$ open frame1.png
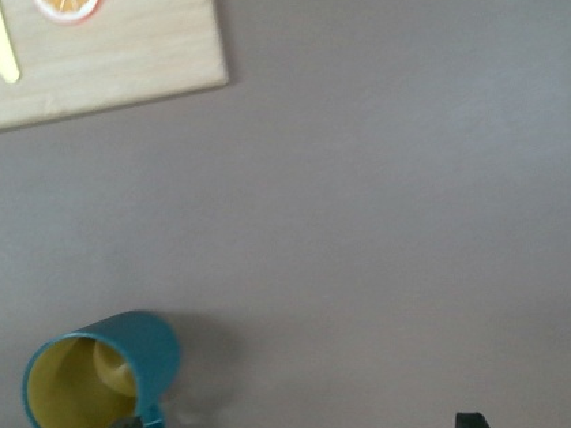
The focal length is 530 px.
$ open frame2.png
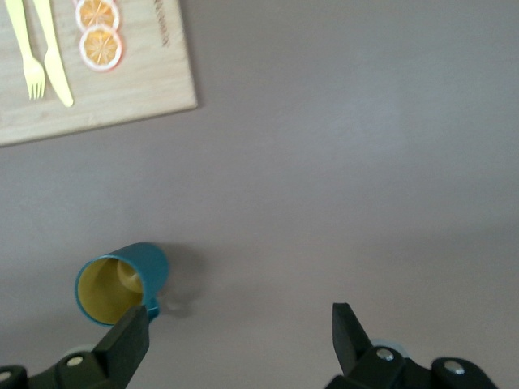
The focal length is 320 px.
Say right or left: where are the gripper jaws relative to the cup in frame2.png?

right

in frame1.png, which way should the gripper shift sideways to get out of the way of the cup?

right

